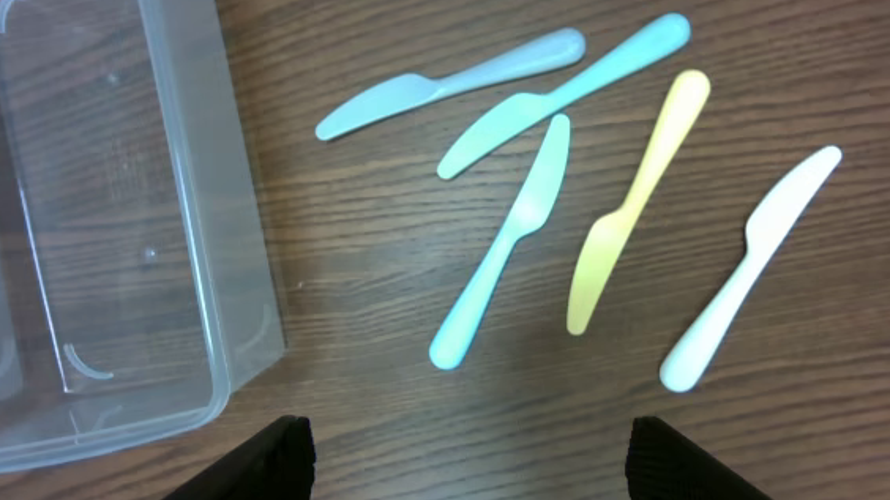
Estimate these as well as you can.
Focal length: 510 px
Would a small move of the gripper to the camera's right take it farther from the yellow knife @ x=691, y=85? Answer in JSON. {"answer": "no"}
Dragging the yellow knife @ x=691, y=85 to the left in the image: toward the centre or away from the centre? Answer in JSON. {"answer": "toward the centre"}
